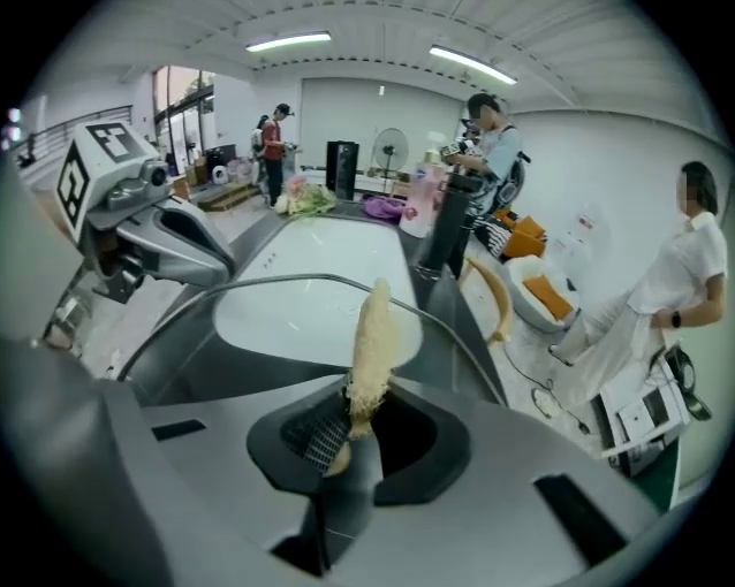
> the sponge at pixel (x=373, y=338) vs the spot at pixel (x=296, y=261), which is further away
spot at pixel (x=296, y=261)
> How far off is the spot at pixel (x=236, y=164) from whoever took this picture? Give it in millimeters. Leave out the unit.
2758
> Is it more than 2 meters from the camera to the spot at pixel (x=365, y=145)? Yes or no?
yes
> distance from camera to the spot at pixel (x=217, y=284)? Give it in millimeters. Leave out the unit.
124
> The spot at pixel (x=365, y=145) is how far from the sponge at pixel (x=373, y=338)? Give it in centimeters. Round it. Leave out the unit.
472
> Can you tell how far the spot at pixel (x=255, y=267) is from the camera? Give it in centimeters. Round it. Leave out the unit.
29
